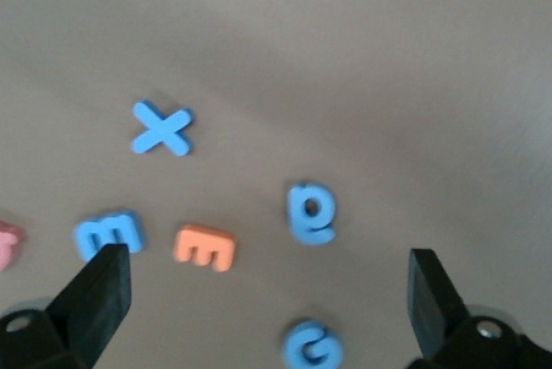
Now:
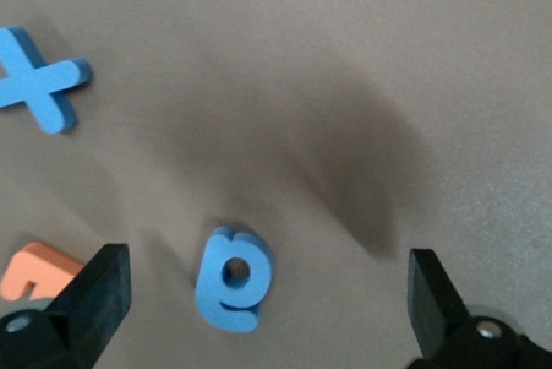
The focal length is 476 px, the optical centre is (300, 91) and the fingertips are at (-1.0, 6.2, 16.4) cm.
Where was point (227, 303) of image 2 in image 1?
[311, 227]
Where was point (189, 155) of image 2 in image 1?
[265, 147]
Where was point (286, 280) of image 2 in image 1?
[345, 203]
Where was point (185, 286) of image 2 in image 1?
[283, 225]
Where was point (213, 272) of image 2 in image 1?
[297, 211]
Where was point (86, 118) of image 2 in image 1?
[198, 141]
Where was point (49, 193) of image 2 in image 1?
[188, 192]
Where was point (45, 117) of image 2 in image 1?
[176, 147]
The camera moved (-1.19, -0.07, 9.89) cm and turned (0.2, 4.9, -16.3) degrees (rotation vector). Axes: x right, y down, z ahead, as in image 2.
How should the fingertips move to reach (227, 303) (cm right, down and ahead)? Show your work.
In image 1: (311, 227)
Lens distortion: small
Without the rotation = (311, 227) rotated by (-0.2, -4.9, 16.3) degrees = (232, 221)
Parallax in y = 221 - 303 = -82 px
Pixels from centre = 221 - 91 = 130 px
Depth = (focal length * move down - pixels from centre * move ahead) / parallax = (476 * (-0.07) - 130 * 9.89) / (-82) = (-33.32 - 1285.7) / (-82) = -1319.02 / (-82) = 16.1 cm
Right of the camera = (x - centre x) * depth / focal length = (227 - 300) * 16.1 / 476 = -2.5 cm
Down from the camera = (y - centre y) * depth / focal length = (303 - 91) * 16.1 / 476 = 7.2 cm
From the fingertips = (right, down, depth) - fingertips = (-2.5, 7.2, 16.1) - (-1.0, 6.2, 16.4) = (-1.5, 1.0, -0.3) cm
Between the fingers? yes
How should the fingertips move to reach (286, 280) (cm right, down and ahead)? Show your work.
In image 1: (345, 203)
Lens distortion: small
Without the rotation = (345, 203) rotated by (-0.2, -4.9, 16.3) degrees = (271, 207)
Parallax in y = 207 - 280 = -73 px
Pixels from centre = 207 - 91 = 116 px
Depth = (focal length * move down - pixels from centre * move ahead) / parallax = (476 * (-0.07) - 116 * 9.89) / (-73) = (-33.32 - 1147.24) / (-73) = -1180.56 / (-73) = 16.2 cm
Right of the camera = (x - centre x) * depth / focal length = (286 - 300) * 16.2 / 476 = -0.5 cm
Down from the camera = (y - centre y) * depth / focal length = (280 - 91) * 16.2 / 476 = 6.4 cm
From the fingertips = (right, down, depth) - fingertips = (-0.5, 6.4, 16.2) - (-1.0, 6.2, 16.4) = (0.5, 0.2, -0.2) cm
Between the fingers? yes
